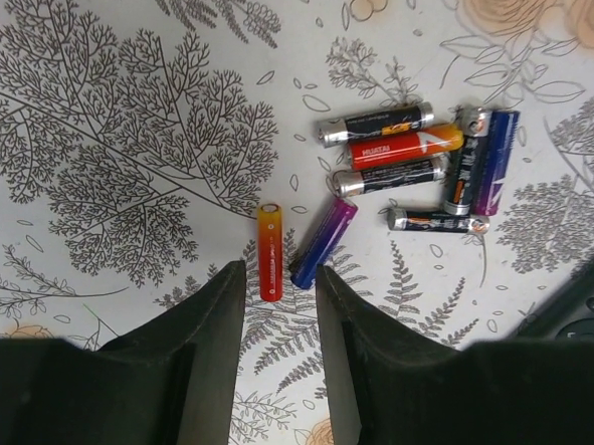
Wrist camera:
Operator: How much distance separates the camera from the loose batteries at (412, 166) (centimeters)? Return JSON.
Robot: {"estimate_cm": 15.6}
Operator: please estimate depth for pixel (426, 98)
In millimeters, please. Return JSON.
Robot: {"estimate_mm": 154}
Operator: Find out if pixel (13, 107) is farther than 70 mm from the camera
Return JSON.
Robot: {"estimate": true}
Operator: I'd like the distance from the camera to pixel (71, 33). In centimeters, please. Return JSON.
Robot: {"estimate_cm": 13.1}
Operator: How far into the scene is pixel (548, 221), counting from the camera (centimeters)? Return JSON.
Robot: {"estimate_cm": 18.3}
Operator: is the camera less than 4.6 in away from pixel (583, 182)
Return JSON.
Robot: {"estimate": false}
